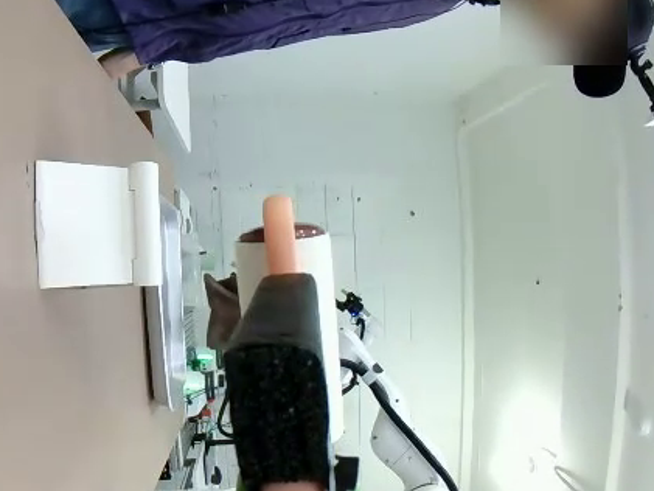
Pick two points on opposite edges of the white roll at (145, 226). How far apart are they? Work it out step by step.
True size: about 10.6 cm
Endpoints: (142, 162), (148, 284)
Size in pixels = sqrt((148 - 142)^2 + (284 - 162)^2) = 122 px
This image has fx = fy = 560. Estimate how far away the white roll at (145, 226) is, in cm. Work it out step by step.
Distance from the camera = focal length * true size / size in pixels = 560 * 10.6 / 122 = 48.7 cm
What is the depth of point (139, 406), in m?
0.800
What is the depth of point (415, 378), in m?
4.225
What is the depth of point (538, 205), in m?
3.007
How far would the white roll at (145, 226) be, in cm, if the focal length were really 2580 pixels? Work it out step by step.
Distance from the camera = focal length * true size / size in pixels = 2580 * 10.6 / 122 = 224.2 cm
